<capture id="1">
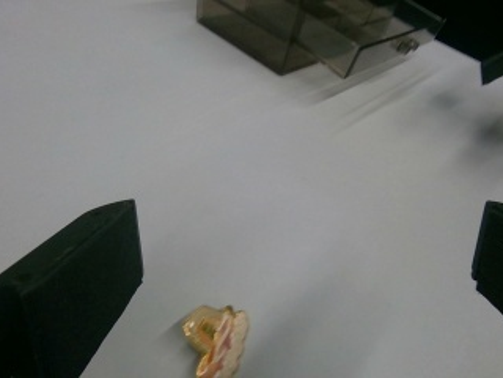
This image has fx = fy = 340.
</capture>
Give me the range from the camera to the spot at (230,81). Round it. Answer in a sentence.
That's 0.33m.
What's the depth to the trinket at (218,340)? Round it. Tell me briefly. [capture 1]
Estimated at 0.16m.
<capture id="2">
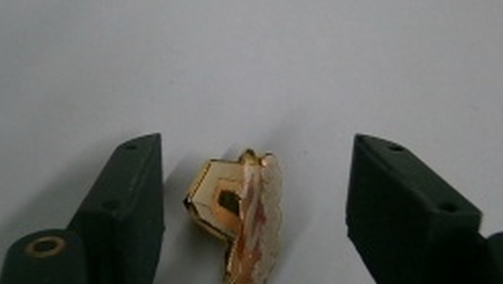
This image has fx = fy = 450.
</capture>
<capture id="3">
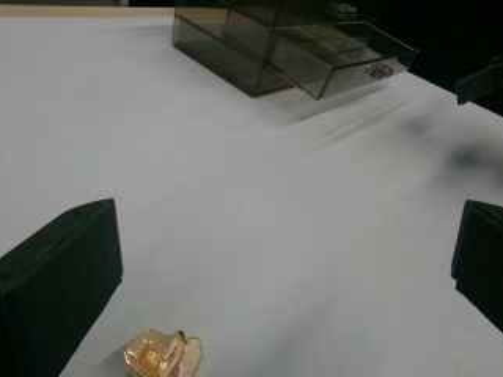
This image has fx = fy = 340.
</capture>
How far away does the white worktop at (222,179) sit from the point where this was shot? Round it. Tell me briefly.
Estimated at 0.24m.
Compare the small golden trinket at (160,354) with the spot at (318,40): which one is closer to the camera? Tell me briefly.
Looks like the small golden trinket at (160,354).
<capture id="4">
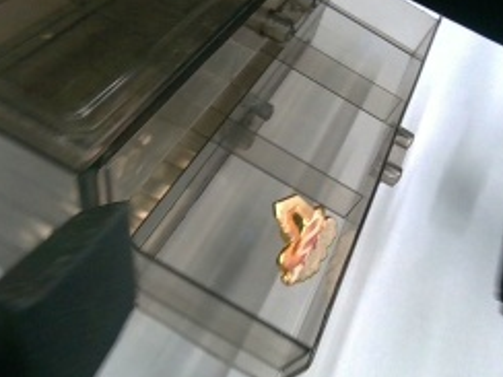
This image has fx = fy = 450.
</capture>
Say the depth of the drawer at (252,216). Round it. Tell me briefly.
Approximately 0.22m.
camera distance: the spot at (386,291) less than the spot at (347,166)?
Yes.
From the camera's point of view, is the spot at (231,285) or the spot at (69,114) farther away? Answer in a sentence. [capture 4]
The spot at (231,285) is farther.
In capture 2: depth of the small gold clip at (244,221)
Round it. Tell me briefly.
Looks like 0.11m.
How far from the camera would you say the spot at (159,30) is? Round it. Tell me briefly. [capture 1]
About 0.36m.
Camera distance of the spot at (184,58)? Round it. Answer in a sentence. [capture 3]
The depth is 0.38m.
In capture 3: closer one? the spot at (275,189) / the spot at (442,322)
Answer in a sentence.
Pretty sure it's the spot at (442,322).
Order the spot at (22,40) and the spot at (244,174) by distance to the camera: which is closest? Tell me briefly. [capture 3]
The spot at (244,174), by the look of it.
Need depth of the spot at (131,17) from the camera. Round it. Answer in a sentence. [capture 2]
I'd say 0.13m.
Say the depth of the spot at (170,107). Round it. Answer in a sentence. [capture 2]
Its depth is about 0.13m.
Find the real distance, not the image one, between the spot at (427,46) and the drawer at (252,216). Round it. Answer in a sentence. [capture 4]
My estimate is 0.13m.
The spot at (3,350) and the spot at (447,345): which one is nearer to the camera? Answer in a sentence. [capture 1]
That's the spot at (3,350).
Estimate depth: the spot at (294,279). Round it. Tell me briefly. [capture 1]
Approximately 0.20m.
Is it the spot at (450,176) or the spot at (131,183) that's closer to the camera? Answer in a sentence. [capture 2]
The spot at (131,183) is closest.
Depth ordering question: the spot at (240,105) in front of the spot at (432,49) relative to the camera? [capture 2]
Yes.
